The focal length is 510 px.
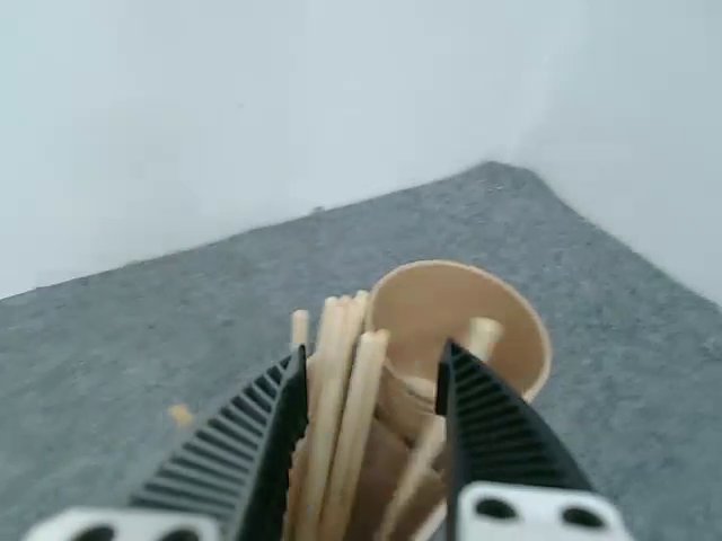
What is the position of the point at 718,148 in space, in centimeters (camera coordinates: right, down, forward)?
(35.6, -12.3, 50.5)

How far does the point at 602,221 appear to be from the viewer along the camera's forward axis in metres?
0.624

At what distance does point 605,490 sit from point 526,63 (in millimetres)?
439

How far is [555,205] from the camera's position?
646 millimetres

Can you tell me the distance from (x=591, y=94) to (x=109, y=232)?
52.3 centimetres

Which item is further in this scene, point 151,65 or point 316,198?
point 316,198

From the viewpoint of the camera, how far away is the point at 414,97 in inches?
19.65

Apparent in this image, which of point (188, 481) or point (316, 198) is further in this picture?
point (316, 198)

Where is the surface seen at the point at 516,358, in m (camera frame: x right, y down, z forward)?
(0.071, 0.040, 0.233)

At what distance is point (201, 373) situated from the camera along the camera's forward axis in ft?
1.208

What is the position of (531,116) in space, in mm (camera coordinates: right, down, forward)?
(215, -194, 638)

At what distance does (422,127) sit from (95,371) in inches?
14.89

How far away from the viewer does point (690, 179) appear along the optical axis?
53.4 centimetres

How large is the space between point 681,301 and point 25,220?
600mm

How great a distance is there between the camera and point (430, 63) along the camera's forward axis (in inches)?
19.04

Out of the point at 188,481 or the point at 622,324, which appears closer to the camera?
the point at 188,481

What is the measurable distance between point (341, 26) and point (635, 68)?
33.4 centimetres

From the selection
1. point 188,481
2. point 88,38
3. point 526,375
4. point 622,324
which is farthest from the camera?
point 622,324

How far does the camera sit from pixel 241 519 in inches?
2.98

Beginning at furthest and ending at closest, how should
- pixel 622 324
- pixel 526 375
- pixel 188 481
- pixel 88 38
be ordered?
1. pixel 622 324
2. pixel 88 38
3. pixel 526 375
4. pixel 188 481

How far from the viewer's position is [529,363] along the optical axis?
0.223 meters

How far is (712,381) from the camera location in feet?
1.472

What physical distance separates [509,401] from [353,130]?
41.2 cm
